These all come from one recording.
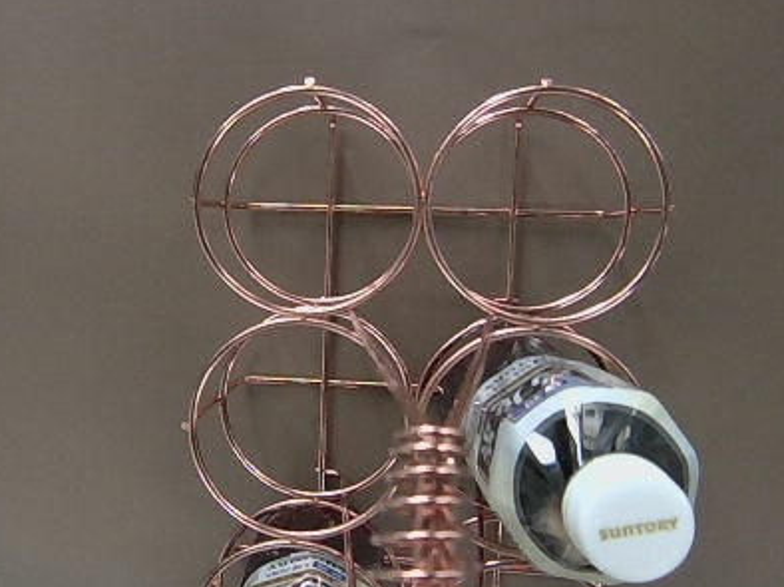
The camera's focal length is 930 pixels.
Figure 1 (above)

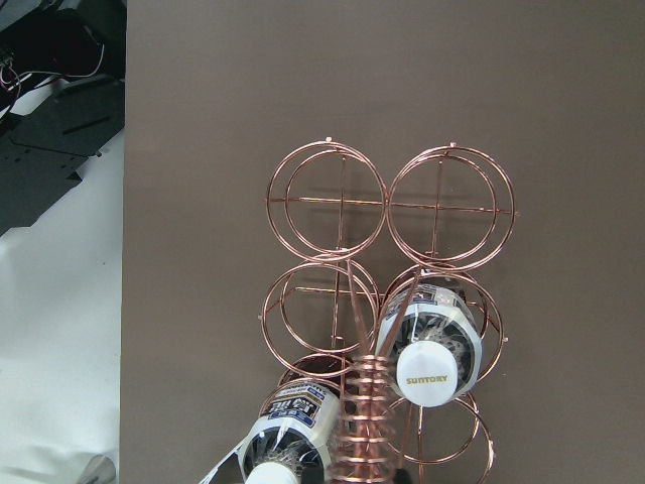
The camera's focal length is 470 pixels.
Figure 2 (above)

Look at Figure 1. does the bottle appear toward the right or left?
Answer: Right.
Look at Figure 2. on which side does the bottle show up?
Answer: Right.
